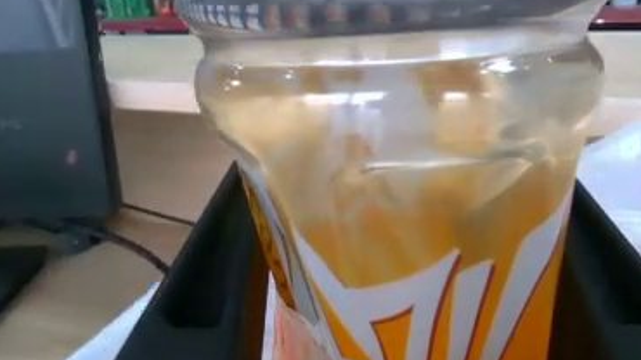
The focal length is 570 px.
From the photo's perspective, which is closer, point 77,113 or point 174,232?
point 77,113

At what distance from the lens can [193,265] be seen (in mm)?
92

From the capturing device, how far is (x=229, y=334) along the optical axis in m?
0.081

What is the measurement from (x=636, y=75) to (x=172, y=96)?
26.5 cm

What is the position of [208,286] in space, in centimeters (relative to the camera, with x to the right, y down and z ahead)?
(-1.8, 1.7, 9.1)

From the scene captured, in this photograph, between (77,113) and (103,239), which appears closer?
(77,113)

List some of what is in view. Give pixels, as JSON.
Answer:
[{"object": "bottle", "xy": [401, 196]}]

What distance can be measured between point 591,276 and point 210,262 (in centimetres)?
6.1

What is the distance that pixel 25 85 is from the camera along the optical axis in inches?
14.06

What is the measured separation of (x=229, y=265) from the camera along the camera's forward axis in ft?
0.307

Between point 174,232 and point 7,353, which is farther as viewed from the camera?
point 174,232

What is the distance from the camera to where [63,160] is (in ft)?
1.196

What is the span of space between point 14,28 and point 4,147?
0.075 metres

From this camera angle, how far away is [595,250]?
91mm

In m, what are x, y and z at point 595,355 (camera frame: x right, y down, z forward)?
(0.038, 0.025, 0.077)

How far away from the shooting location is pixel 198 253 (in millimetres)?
94

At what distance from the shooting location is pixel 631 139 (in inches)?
7.82

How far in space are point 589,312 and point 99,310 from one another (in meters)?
0.432
